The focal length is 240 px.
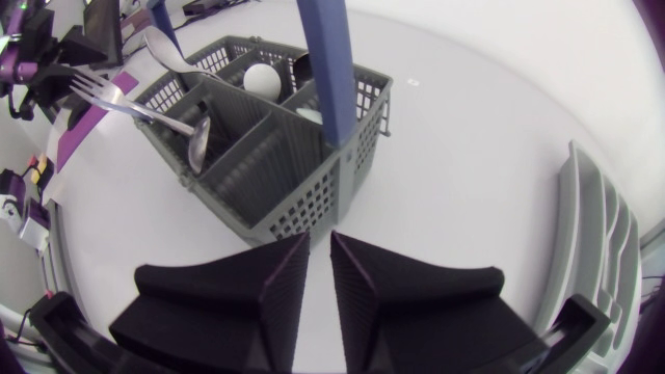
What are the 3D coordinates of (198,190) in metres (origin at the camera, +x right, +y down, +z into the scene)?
(-0.074, 0.009, 0.128)

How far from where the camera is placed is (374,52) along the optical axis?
40.9 cm

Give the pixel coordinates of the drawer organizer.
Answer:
[597, 239]

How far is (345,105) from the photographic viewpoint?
0.124 meters

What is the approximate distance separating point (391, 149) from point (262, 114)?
16.5 cm

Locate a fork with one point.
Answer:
[104,98]

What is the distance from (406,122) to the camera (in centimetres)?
30.1

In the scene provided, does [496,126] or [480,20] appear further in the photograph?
[480,20]

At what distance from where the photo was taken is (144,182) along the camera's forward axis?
0.271 m

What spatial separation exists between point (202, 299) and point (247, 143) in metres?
0.127

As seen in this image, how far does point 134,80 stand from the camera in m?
0.463

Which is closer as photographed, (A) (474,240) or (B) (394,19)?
(A) (474,240)

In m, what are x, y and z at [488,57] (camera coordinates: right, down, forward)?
(0.406, -0.288, 0.420)

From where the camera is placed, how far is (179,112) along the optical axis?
0.197 metres

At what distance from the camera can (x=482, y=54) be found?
426 millimetres

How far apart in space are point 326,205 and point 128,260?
0.875ft

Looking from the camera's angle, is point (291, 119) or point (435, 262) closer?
point (291, 119)

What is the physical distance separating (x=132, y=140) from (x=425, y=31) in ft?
2.273

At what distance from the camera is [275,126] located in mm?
169
